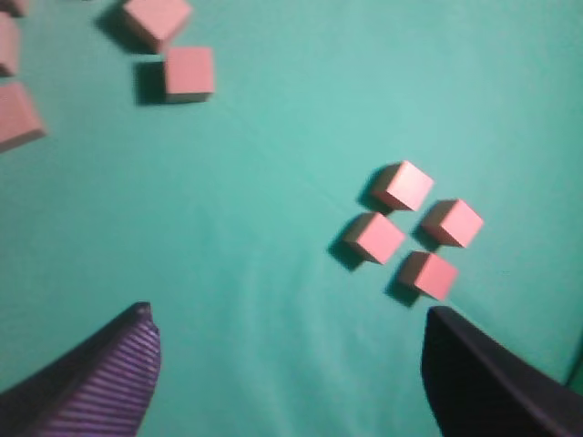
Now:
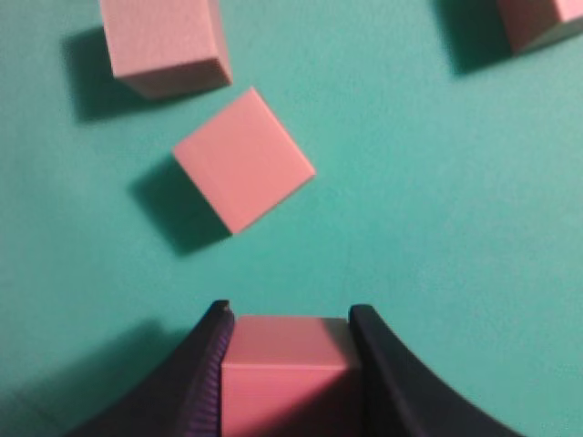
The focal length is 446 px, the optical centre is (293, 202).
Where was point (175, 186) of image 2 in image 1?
out of view
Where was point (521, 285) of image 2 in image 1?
[149, 211]
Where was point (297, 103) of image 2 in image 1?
[49, 95]
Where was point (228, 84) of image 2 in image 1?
[10, 75]
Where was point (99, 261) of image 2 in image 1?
out of view
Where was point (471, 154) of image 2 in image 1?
[138, 144]
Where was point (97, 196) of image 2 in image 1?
out of view
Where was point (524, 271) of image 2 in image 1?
[152, 205]
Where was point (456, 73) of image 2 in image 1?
[137, 104]
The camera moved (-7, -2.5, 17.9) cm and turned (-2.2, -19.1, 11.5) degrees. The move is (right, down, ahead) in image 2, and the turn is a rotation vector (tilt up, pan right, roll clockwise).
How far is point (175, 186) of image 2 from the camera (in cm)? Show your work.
Match in image 1: out of view, so can't triangulate
Depth by eye: about 15.6 cm
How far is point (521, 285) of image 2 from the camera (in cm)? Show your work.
Match in image 1: (149, 211)
Lens distortion: small
Without the rotation = (149, 211) rotated by (2.2, 19.1, -11.5) degrees = (304, 206)
Shift in x = 304 - 521 = -217 px
Pixels from centre = 304 - 293 = 11 px
Depth = (focal length * move right - pixels from centre * move ahead) / shift = (446 * (-7) - 11 * 17.9) / (-217) = (-3122 - 196.9) / (-217) = -3318.9 / (-217) = 15.3 cm
